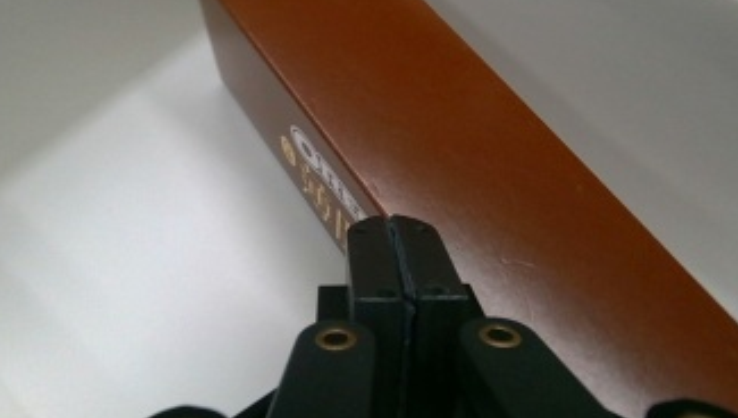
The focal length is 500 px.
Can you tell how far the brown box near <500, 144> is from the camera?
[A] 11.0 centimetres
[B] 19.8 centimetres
[A]
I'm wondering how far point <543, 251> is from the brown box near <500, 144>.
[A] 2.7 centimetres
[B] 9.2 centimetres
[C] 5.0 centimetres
[A]
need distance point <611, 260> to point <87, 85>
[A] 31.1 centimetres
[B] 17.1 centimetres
[B]
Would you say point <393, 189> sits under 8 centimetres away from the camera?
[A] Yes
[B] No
[B]
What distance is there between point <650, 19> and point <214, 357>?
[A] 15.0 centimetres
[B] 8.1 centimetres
[A]
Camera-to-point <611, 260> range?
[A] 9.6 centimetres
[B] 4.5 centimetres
[A]
